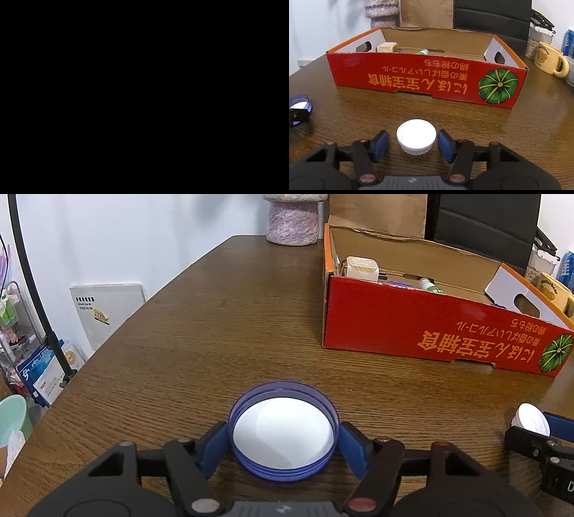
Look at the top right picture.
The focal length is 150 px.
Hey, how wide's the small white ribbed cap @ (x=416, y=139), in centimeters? 4.1 centimetres.
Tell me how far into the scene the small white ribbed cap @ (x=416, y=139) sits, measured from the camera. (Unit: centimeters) 14.9 centimetres.
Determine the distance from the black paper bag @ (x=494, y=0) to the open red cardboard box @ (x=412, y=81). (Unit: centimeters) 38.6 centimetres.
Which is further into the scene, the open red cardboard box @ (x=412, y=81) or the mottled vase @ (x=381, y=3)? The mottled vase.
